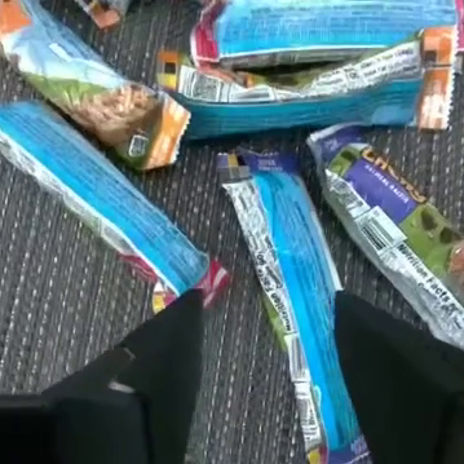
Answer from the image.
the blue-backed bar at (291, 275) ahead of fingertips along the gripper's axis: 0.056 m
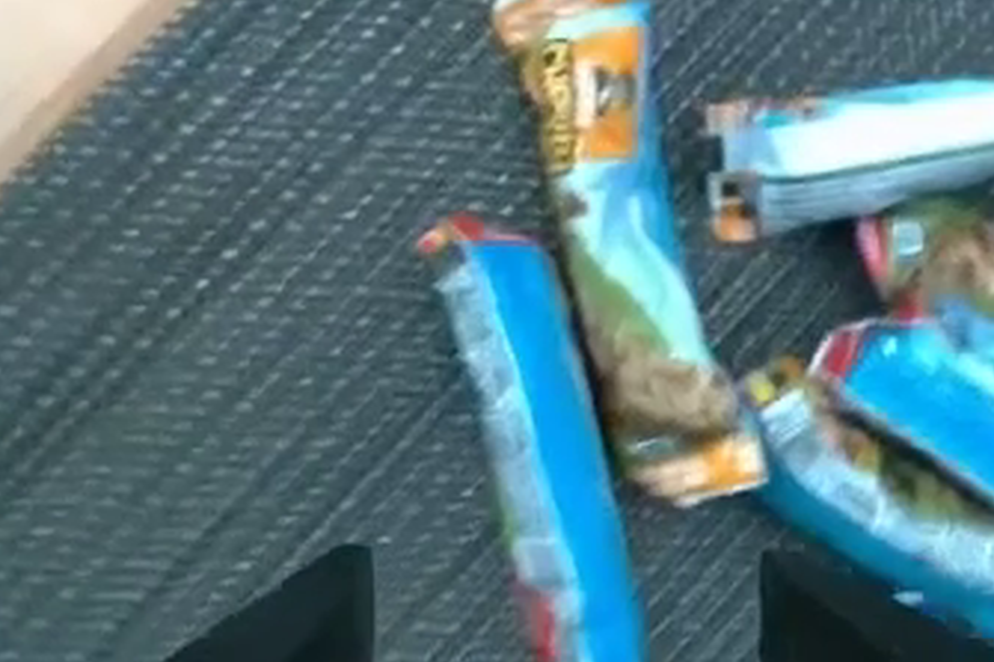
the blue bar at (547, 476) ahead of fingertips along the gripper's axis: 0.110 m
